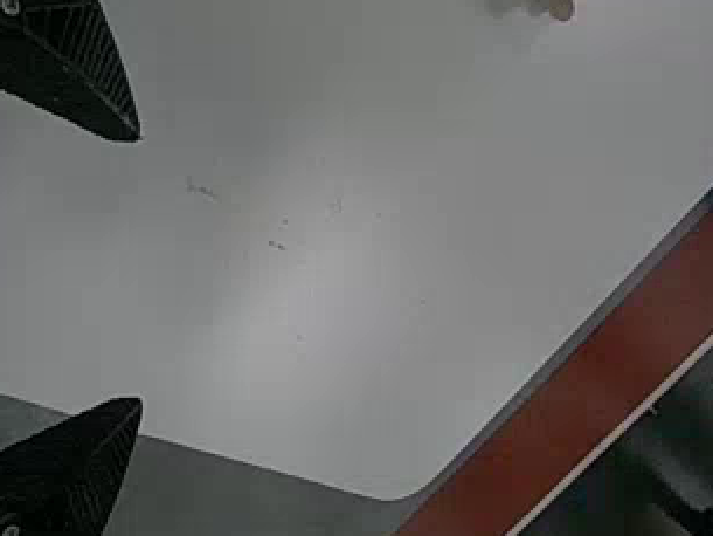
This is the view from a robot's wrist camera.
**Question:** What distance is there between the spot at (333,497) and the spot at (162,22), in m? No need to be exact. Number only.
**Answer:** 1.87

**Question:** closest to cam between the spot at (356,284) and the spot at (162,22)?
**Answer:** spot at (162,22)

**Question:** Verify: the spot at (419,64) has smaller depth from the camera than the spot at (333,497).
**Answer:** Yes.

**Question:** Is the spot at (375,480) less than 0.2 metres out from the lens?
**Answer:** No.

